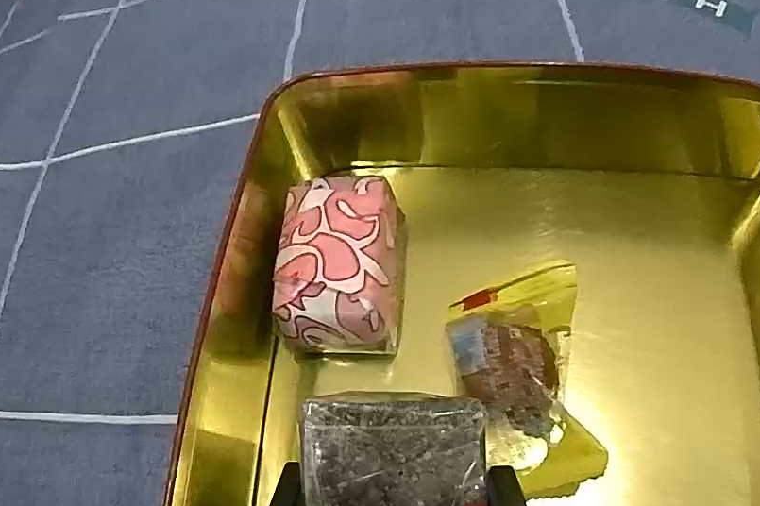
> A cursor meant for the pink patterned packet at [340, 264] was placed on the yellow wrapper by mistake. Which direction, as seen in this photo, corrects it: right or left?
Left
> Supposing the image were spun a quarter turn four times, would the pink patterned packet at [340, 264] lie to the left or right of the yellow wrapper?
Left
